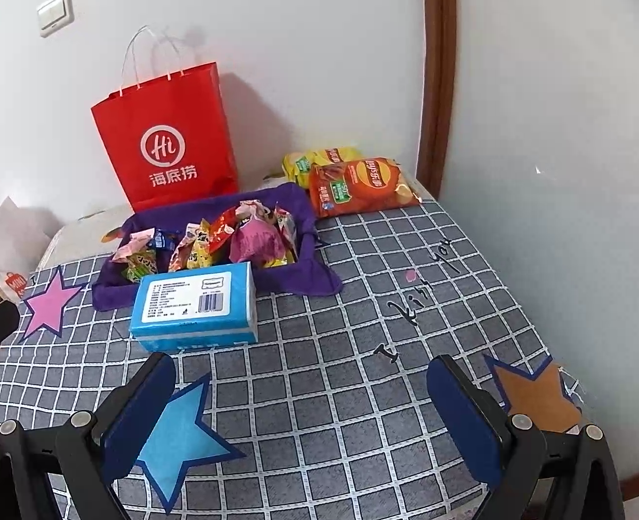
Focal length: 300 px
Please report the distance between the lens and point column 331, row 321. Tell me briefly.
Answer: From the lens, point column 331, row 321 is about 0.371 meters away.
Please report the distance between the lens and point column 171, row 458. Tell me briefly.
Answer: From the lens, point column 171, row 458 is about 0.238 meters away.
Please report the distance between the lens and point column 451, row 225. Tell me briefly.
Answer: From the lens, point column 451, row 225 is about 0.506 meters away.
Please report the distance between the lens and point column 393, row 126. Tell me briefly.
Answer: From the lens, point column 393, row 126 is about 0.663 meters away.
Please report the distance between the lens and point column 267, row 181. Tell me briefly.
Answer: From the lens, point column 267, row 181 is about 0.640 meters away.
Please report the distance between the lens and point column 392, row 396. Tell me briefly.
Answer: From the lens, point column 392, row 396 is about 0.291 meters away.
